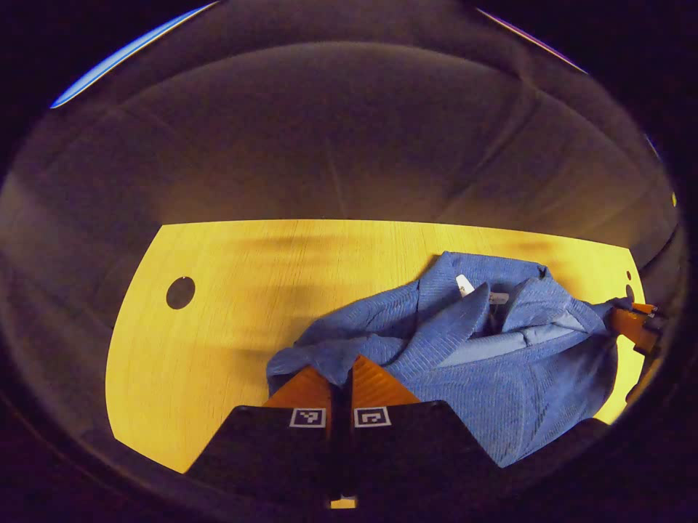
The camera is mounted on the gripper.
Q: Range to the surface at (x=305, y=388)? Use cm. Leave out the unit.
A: 9.3
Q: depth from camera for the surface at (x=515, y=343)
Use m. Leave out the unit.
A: 0.148
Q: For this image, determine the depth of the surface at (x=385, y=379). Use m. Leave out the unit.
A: 0.101
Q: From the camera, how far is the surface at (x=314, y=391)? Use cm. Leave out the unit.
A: 9.1
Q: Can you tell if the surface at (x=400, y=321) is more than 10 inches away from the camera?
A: No.
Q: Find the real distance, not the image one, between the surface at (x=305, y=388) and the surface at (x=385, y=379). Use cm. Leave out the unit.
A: 4.0
